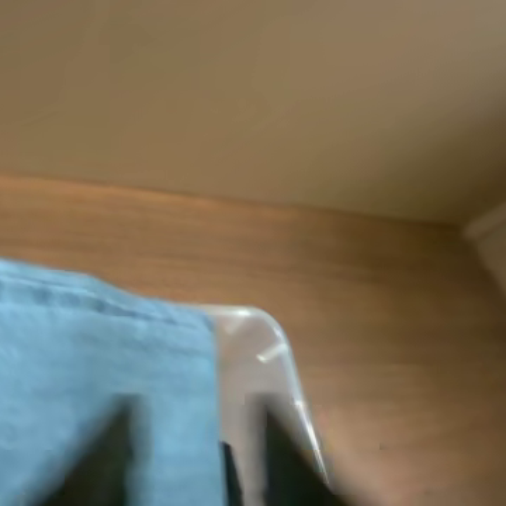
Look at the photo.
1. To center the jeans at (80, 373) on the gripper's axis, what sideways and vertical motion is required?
The gripper should go 64 millimetres left and 93 millimetres down.
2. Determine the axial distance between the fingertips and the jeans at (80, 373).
Something like 121 millimetres.
